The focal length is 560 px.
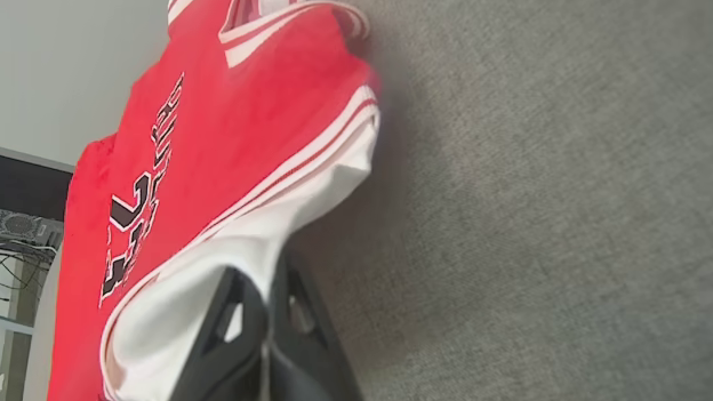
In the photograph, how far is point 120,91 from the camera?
842mm

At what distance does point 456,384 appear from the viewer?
6.27 inches

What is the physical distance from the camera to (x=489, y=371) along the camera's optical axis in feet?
0.50

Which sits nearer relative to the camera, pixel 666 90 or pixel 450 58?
pixel 666 90

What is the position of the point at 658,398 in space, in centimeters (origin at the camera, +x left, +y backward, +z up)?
(-6.2, -12.7, -4.1)

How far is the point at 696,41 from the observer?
13.5 cm

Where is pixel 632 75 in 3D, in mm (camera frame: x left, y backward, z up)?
(-63, -143, 29)

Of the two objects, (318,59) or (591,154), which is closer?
(591,154)

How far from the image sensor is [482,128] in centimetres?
17.0

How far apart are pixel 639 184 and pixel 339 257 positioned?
0.316 feet

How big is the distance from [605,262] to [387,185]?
2.86 inches

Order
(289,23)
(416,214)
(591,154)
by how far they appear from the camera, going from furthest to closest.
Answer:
(289,23) > (416,214) > (591,154)

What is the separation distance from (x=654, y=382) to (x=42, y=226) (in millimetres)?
1644

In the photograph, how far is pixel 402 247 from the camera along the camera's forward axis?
181mm

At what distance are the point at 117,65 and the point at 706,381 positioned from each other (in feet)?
2.76

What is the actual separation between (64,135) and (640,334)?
96.3 centimetres

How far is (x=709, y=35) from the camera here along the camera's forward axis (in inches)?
5.24

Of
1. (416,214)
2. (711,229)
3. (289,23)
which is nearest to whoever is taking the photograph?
(711,229)

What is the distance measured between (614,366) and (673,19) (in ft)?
0.26

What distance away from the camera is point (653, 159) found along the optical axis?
136 mm

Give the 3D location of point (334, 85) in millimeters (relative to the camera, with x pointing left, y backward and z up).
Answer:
(8, -194, 39)

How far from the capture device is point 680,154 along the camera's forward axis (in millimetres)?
132
